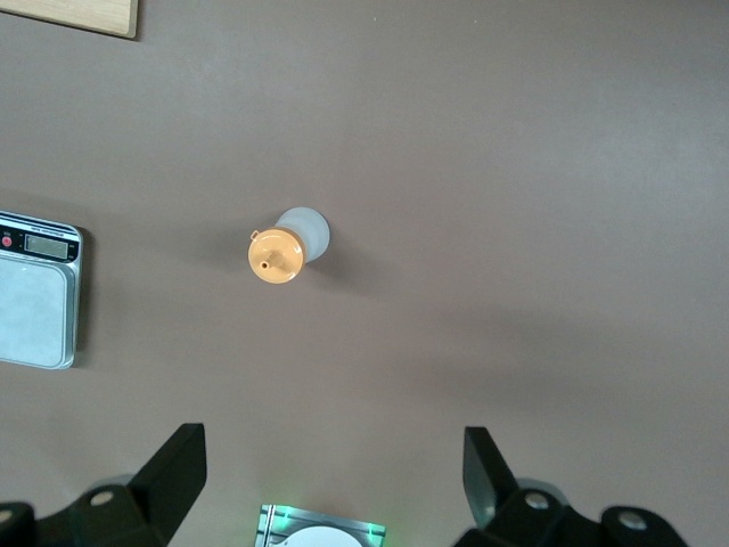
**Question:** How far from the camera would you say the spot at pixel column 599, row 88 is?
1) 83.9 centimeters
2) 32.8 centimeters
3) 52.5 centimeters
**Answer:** 3

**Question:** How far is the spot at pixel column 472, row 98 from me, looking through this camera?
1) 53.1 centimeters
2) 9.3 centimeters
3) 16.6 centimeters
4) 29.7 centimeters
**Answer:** 1

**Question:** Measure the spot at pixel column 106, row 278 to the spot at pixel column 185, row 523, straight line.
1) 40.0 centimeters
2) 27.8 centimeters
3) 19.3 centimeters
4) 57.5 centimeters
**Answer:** 1

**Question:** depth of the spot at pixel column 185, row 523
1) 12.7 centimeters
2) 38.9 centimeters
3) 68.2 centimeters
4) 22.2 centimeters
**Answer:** 3

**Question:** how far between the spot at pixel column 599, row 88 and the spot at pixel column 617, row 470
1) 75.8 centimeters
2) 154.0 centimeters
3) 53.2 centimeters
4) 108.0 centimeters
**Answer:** 3

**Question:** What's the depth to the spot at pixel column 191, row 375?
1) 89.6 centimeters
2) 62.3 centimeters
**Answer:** 2

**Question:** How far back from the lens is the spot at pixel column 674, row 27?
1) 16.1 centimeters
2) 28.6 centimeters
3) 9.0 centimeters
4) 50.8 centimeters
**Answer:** 4

